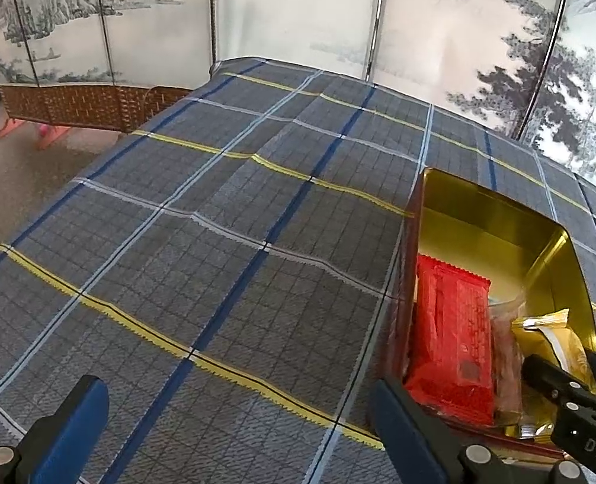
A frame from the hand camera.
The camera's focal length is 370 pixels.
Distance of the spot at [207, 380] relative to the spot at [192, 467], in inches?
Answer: Around 2.2in.
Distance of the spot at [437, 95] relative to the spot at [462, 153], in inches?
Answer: Around 24.6in.
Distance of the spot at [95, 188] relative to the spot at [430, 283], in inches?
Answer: Around 12.3in.
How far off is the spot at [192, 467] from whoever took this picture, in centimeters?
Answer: Around 16.6cm.
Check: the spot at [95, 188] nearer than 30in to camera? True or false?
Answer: True.
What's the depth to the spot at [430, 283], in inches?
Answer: Around 8.7in.
